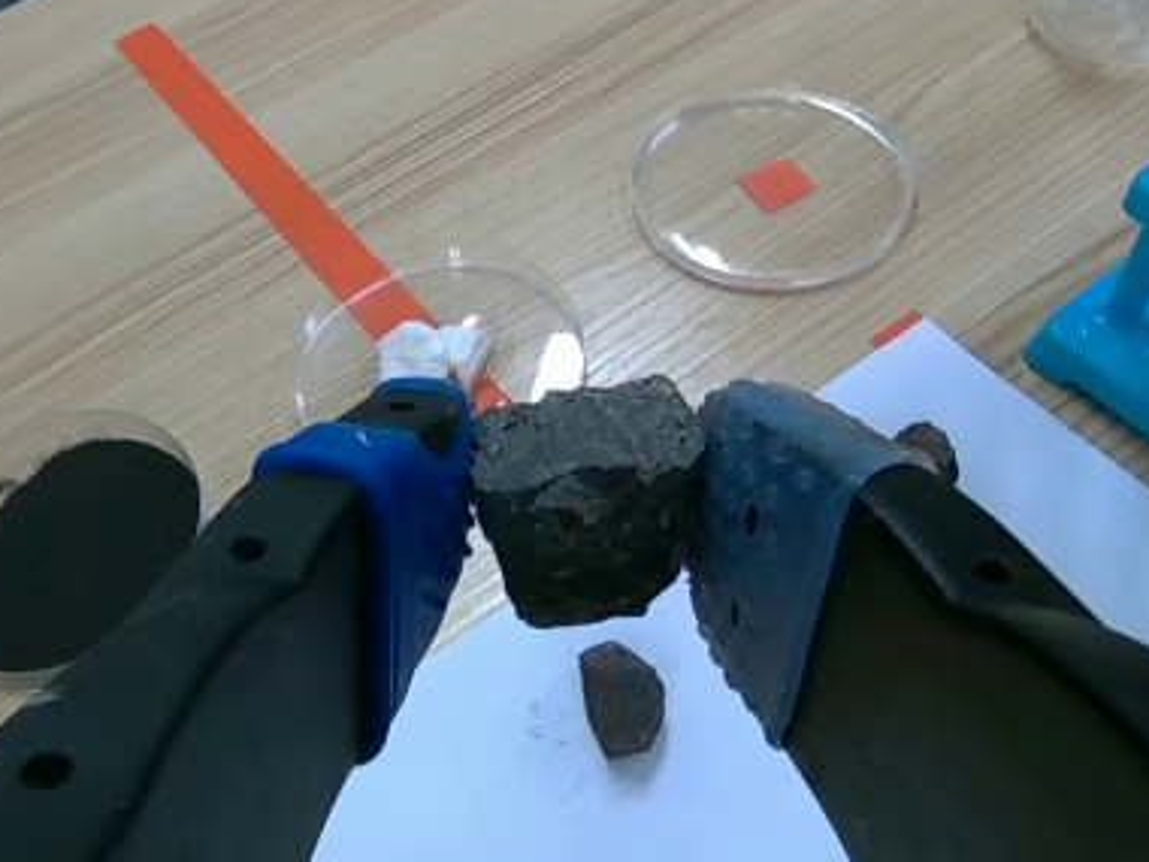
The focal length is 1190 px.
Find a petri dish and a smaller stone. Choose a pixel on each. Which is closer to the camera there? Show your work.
Petri dish: pixel (772, 189), depth ≈ 40.0 cm
Smaller stone: pixel (624, 688), depth ≈ 28.5 cm
Depths: 28.5 < 40.0
Closer to the camera: smaller stone
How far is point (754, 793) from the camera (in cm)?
28.4
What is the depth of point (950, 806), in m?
0.10
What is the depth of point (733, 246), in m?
0.39
